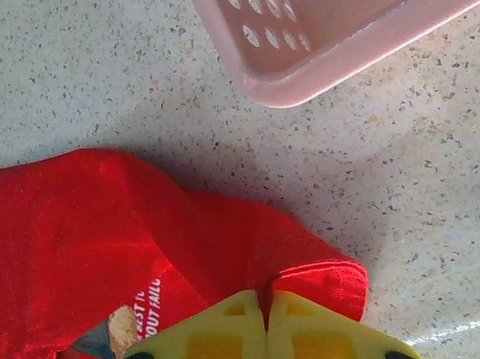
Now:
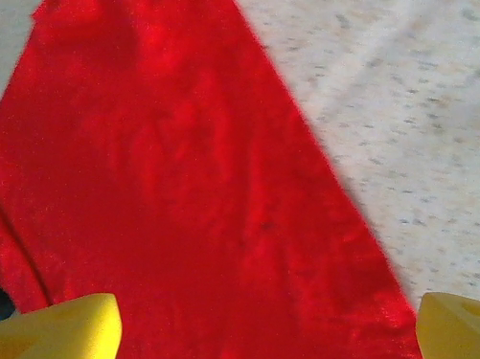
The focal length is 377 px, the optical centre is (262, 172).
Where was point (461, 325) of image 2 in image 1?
on the gripper
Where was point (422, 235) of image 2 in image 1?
out of view
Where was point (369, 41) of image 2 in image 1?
out of view
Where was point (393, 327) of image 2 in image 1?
out of view
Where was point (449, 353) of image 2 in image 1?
on the gripper
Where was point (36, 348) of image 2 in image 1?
on the gripper
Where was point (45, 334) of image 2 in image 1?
on the gripper
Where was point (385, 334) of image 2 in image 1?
out of view
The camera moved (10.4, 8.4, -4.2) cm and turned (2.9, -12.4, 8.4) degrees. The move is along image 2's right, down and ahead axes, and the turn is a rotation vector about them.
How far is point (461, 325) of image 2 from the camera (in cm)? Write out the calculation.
Same point in image 1: it moves with the camera, so can't triangulate
Depth by eye ≈ 7.3 cm
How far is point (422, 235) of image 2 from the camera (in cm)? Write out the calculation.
Same point in image 1: out of view, so can't triangulate
Depth by eye ≈ 18.3 cm
